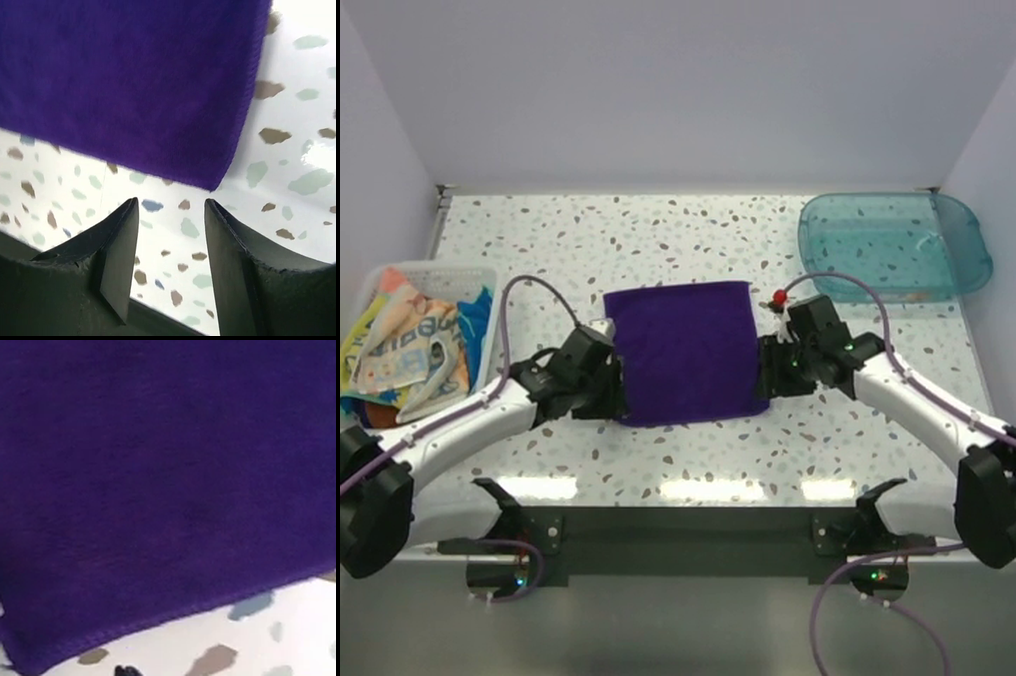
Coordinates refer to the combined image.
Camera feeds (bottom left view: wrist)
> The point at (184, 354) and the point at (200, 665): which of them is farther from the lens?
the point at (200, 665)
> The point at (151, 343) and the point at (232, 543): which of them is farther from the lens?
the point at (232, 543)
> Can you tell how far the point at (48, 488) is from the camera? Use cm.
17.0 cm
